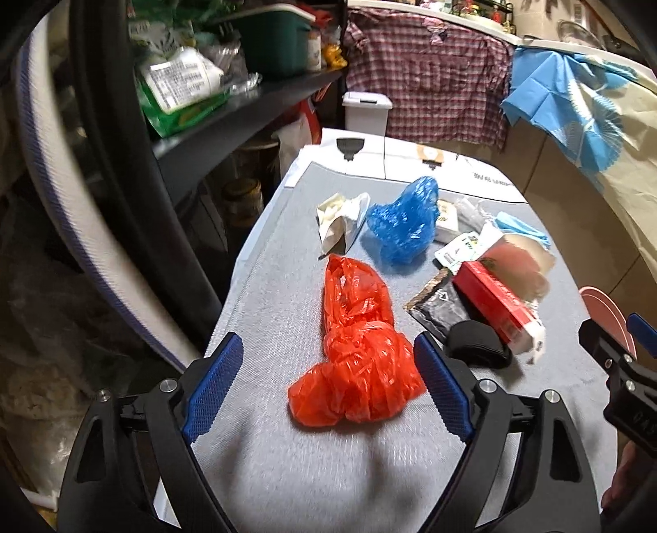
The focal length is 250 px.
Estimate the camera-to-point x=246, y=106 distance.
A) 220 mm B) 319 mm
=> A
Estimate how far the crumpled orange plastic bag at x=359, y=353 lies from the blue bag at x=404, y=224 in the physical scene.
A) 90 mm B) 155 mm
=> B
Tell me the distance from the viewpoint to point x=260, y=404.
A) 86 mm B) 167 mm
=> B
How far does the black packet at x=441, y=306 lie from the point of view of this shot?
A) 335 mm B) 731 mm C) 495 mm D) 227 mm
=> D
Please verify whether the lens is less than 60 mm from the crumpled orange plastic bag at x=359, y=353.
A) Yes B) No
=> B
